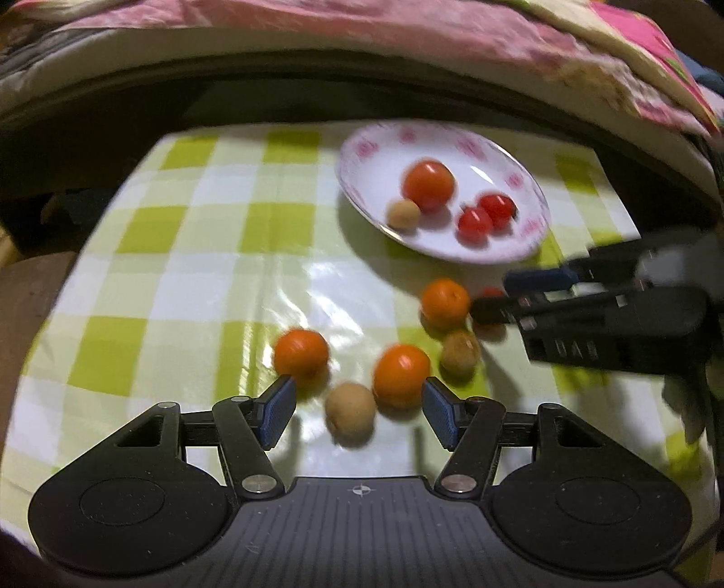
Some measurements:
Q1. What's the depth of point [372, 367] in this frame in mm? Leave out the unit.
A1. 198

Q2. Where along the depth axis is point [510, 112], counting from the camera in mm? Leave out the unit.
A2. 309

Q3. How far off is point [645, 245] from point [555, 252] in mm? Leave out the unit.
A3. 129

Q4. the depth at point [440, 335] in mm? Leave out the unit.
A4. 215

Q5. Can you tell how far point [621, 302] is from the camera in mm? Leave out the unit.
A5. 113

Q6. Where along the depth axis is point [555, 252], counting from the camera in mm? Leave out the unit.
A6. 268

